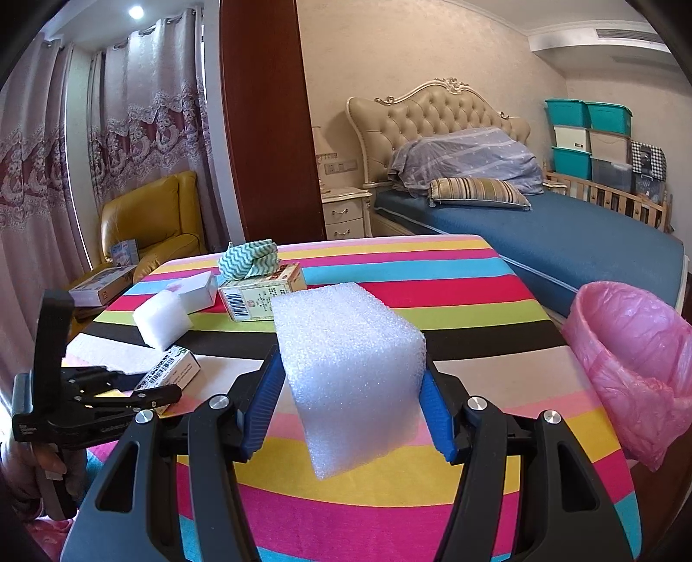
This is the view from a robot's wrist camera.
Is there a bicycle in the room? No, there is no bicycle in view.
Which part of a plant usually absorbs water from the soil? The roots
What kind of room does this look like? It looks like a bedroom.
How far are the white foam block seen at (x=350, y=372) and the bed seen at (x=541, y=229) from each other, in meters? approximately 1.153 m
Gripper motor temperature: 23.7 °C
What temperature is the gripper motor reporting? 23.7 °C
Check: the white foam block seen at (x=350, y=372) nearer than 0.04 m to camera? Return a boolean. false
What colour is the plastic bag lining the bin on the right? Pink
